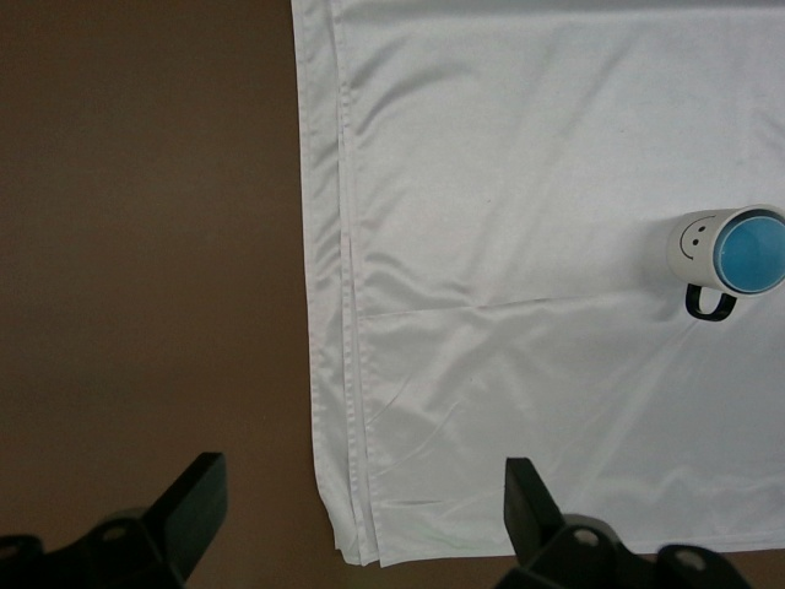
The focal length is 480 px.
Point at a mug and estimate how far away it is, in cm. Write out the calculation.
Location: (726, 250)
Opposite edges: (726, 209), (726, 317)
Apparent size = 317 - 209 = 108 px
Physical size ≈ 11.4 cm
Distance = focal length · physical size / apparent size = 480 · 11.4 / 108 = 50.7 cm
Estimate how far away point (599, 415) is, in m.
0.593
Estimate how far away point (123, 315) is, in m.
0.560
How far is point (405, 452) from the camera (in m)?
0.594
